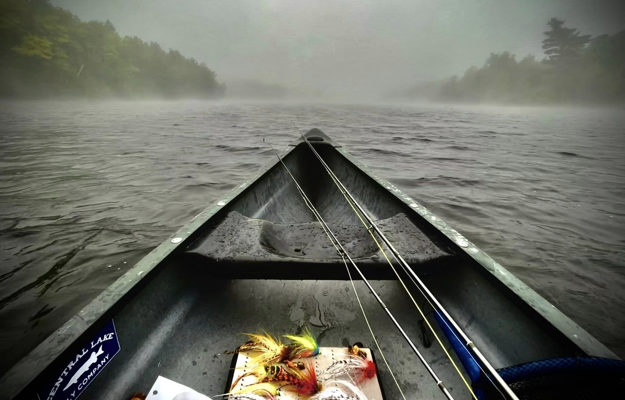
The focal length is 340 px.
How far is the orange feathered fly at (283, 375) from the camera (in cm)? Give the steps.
Edges: (249, 373), (318, 379)
Real span ≈ 10.8 cm
Span in pixels = √((318 − 249)² + (379 − 373)²) = 69 px
Distance from the camera = focal length × real span / span in pixels = 340 × 10.8 / 69 = 53.2 cm
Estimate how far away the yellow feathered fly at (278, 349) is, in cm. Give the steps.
Edges: (225, 353), (319, 345)
Real span ≈ 15.9 cm
Span in pixels = √((319 − 225)² + (353 − 345)²) = 94 px
Distance from the camera = focal length × real span / span in pixels = 340 × 15.9 / 94 = 57.5 cm
